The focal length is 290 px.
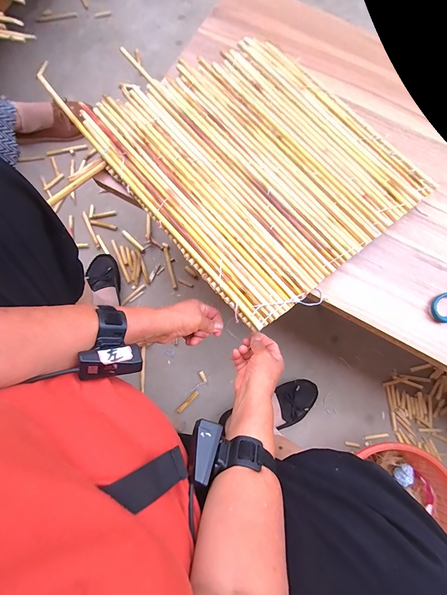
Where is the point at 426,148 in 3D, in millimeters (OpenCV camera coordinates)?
(349, -256, 507)

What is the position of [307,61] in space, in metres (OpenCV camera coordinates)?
(0.146, -0.409, 0.509)

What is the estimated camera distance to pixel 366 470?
370 mm

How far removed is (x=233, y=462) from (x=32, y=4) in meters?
1.260

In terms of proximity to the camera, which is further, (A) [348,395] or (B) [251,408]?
(A) [348,395]

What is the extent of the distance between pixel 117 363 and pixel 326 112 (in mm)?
497

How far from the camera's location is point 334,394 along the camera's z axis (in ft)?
2.255

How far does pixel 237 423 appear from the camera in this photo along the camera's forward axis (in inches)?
14.84

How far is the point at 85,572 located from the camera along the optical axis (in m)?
0.167

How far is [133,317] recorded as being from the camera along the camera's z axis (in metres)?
0.392

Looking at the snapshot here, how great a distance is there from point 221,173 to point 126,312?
265 mm

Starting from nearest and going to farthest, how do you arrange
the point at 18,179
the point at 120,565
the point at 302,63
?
the point at 120,565 → the point at 18,179 → the point at 302,63

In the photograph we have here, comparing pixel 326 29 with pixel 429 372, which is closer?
pixel 326 29

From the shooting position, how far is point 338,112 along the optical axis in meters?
0.480

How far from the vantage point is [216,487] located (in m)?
0.322

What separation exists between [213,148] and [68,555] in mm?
502

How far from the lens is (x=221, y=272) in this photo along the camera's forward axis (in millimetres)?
437

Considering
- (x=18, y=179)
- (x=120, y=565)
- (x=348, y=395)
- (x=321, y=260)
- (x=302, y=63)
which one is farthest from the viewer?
(x=348, y=395)

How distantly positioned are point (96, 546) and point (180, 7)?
4.026 feet

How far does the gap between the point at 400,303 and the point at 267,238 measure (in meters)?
0.228

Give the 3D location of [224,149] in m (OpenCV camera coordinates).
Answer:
(0.001, -0.239, 0.472)

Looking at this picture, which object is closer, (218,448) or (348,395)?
(218,448)

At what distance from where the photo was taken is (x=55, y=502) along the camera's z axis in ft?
0.612
